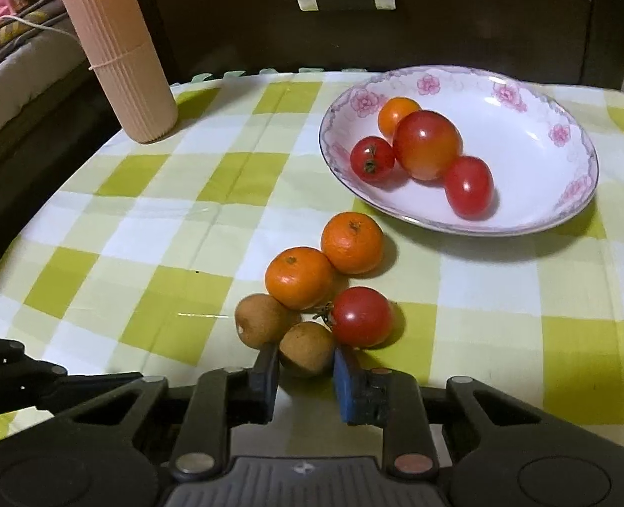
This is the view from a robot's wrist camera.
The flowered bowl @ 450,69 and the tomato @ 360,316 sit about 22.6 centimetres from each other.
The camera sees the flowered bowl @ 450,69 at a depth of 26.4 centimetres.
Between the pink ribbed cylinder @ 120,50 and the point at 566,127, the object deeper in the scene is the pink ribbed cylinder @ 120,50.
The straight-line distance between the point at 267,278 and the pink ribbed cylinder @ 120,50 is 23.4 centimetres.
The real-world distance between the point at 55,128 and the point at 333,197 is approximately 32.7 centimetres.
